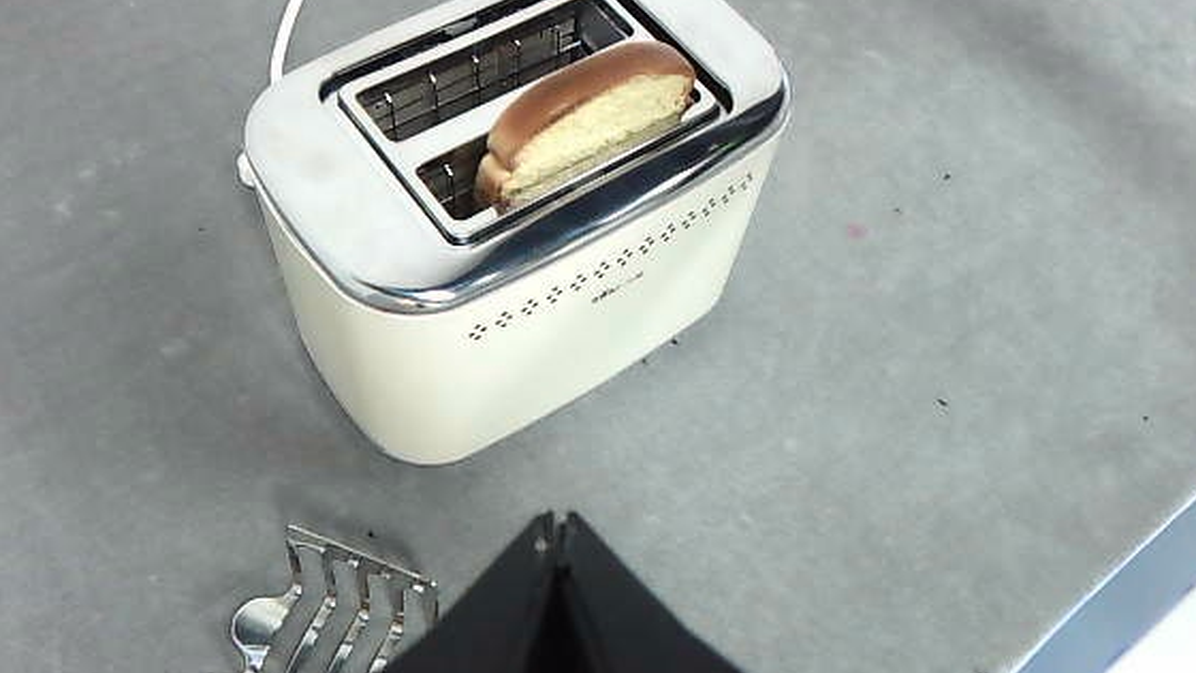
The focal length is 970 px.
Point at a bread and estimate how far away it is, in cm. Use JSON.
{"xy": [628, 92], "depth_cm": 41.1}
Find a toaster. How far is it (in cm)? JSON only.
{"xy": [458, 317], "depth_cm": 40.4}
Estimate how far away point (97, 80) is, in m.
0.682
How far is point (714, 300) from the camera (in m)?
0.588
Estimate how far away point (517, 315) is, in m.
0.430
